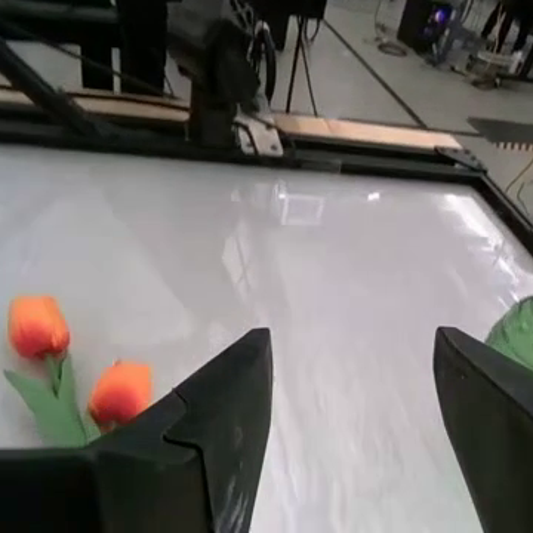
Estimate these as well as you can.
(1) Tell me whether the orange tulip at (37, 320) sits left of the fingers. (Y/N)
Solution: Y
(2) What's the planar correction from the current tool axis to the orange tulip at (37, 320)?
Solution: 0.187 m to the left, then 0.083 m down
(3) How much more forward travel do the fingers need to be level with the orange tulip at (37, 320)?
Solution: 0.180 m
